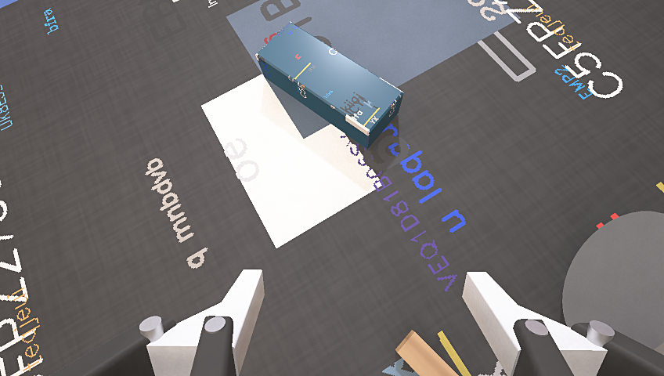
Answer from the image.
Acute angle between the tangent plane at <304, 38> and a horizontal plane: 0°
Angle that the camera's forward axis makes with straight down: 18°
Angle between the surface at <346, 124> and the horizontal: 90°
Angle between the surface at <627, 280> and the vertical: 0°
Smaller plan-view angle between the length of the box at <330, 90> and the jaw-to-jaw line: 39°
